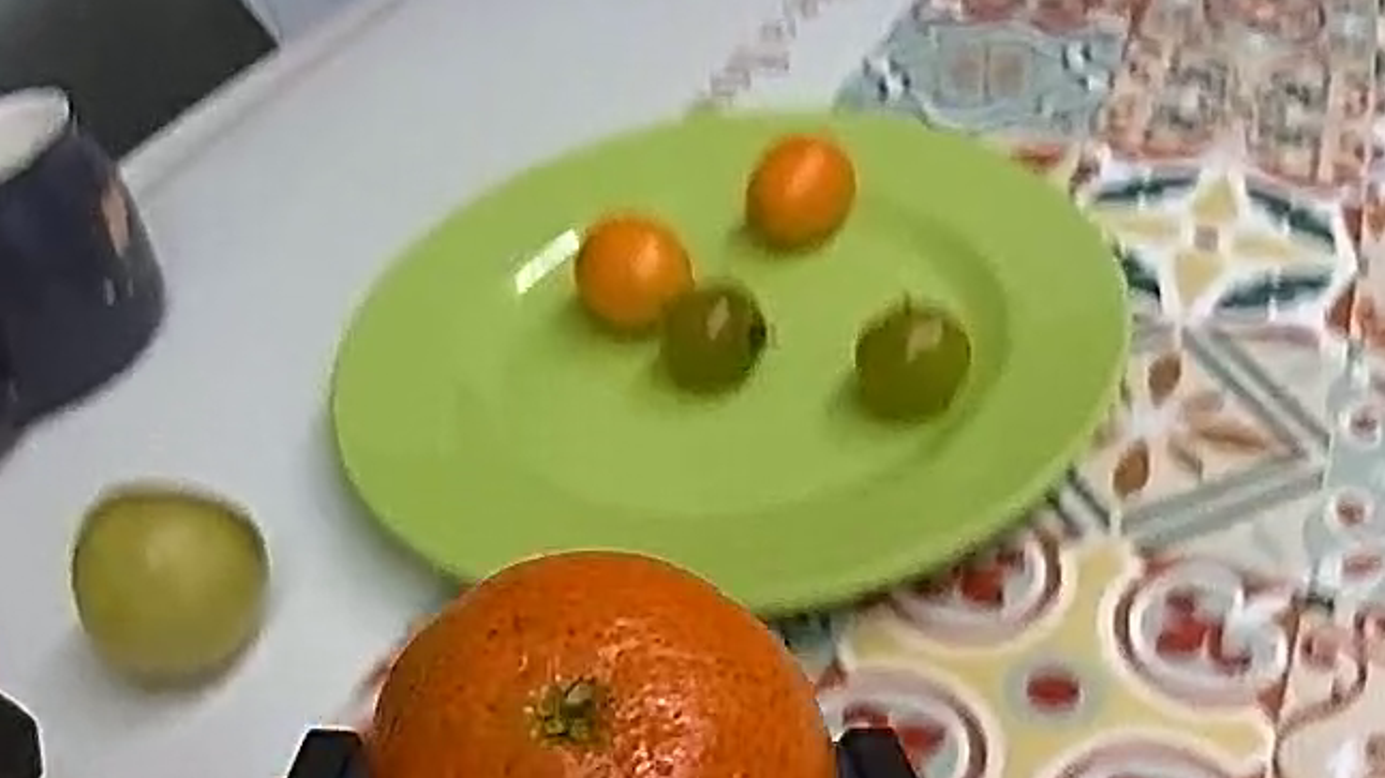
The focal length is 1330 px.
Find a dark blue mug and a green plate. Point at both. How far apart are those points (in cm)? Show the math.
Dark blue mug: at (24, 273), depth ≈ 39.0 cm
Green plate: at (500, 427), depth ≈ 36.1 cm
Offset in the image plane ≈ 16.2 cm
Depth offset = 39.0 - 36.1 = 2.9 cm
Straight-line distance = √(offset in the image plane² + depth offset²) = √(16.2² + 2.9²) = 16.5 cm
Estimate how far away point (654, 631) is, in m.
0.102
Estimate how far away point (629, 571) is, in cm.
11.0
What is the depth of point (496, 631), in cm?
10.4
